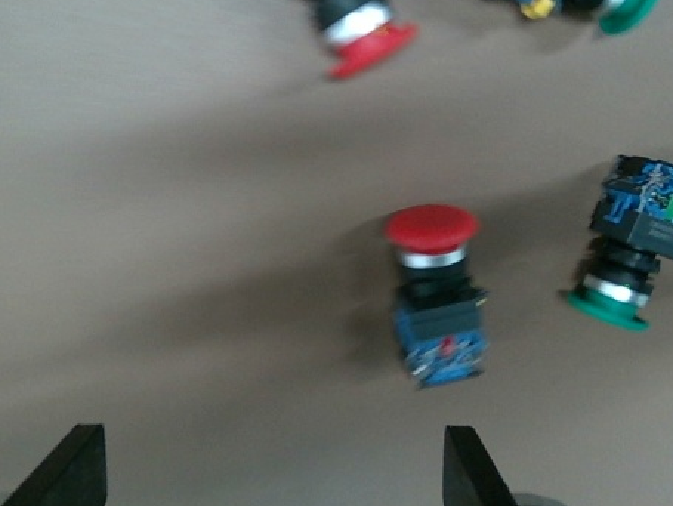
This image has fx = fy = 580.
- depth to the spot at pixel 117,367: 26.7cm.
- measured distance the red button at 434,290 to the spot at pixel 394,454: 10.5cm.
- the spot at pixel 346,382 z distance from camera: 29.2cm.
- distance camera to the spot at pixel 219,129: 24.2cm.
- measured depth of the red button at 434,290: 25.8cm.
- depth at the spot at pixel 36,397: 26.4cm.
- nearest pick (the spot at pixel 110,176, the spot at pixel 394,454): The spot at pixel 110,176.
